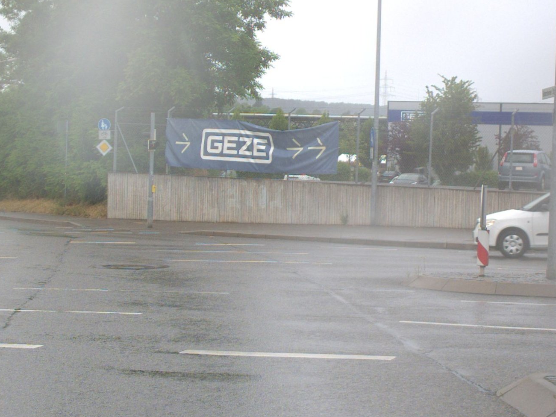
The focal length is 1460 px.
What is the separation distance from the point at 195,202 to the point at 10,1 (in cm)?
1782

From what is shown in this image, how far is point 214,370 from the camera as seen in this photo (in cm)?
1140

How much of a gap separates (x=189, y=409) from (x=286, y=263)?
1622 centimetres

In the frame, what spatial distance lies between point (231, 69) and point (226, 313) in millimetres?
34380

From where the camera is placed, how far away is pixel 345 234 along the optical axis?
117ft

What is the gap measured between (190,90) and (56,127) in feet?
56.2

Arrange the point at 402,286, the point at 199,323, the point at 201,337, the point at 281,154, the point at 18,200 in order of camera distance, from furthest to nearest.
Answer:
the point at 18,200, the point at 281,154, the point at 402,286, the point at 199,323, the point at 201,337

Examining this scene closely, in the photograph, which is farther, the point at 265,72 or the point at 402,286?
the point at 265,72

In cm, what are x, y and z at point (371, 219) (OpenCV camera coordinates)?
(259, 31, 4063)

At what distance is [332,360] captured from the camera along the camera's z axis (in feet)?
39.4

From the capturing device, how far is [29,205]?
6563 cm

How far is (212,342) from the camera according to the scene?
43.5 feet

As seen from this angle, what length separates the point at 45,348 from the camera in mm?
12589

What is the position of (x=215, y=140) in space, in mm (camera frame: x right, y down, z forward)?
(-1900, -2049, 44625)

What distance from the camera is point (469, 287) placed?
19.6 m

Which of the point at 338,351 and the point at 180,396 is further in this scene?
the point at 338,351

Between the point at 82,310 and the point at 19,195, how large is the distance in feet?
181

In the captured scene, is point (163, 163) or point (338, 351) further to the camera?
point (163, 163)

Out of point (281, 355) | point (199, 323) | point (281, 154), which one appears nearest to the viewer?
point (281, 355)

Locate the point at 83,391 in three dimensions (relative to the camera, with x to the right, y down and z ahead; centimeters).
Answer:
(-134, 126, 1013)

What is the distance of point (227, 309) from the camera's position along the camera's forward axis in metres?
16.1

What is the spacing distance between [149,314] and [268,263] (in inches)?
395

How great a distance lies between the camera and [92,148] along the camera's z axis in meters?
53.7
